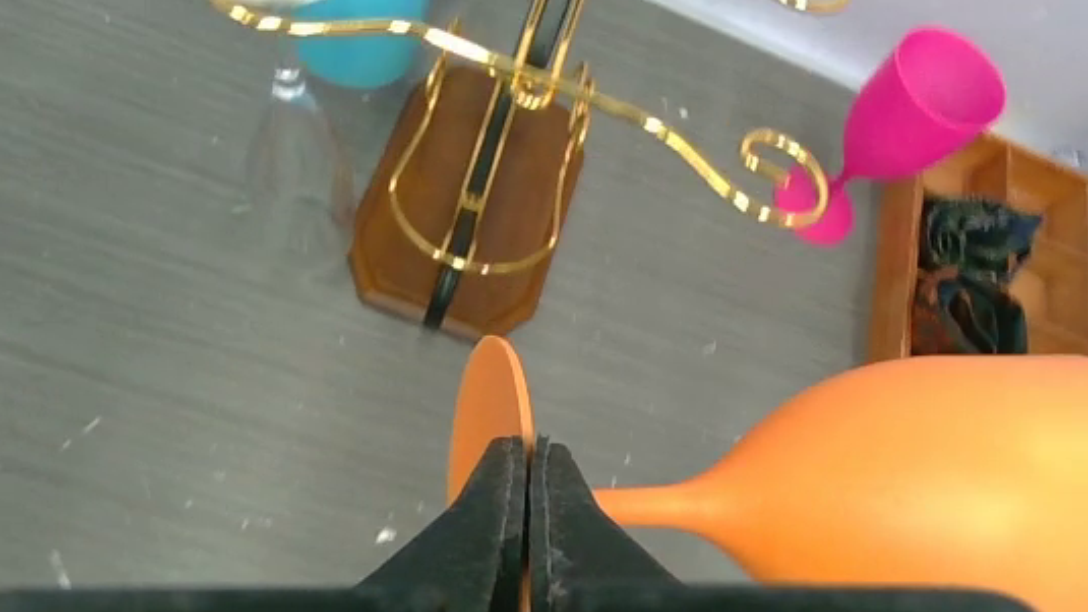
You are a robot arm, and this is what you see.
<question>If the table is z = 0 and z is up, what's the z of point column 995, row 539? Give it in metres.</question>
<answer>About 0.362 meters</answer>
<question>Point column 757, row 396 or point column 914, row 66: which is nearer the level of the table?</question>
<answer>Point column 757, row 396</answer>
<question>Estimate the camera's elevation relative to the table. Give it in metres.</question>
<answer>About 0.506 meters</answer>
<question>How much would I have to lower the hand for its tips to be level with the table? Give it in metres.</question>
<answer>About 0.364 meters</answer>
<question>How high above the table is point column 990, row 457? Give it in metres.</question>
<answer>About 0.364 meters</answer>
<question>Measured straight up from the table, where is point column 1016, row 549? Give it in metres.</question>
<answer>About 0.362 meters</answer>
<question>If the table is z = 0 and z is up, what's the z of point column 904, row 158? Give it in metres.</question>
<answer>About 0.121 meters</answer>
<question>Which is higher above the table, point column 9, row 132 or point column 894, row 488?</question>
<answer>Point column 894, row 488</answer>
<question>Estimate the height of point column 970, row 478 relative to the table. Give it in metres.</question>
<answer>About 0.363 meters</answer>
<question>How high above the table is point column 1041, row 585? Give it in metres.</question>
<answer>About 0.360 meters</answer>
